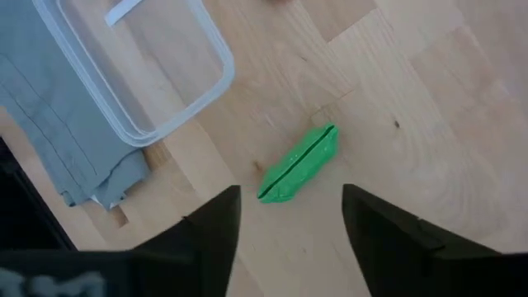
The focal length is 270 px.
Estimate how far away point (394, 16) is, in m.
0.216
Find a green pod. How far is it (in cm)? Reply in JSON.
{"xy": [290, 173], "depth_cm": 22.8}
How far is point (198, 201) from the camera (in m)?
0.283
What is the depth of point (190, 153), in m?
0.276
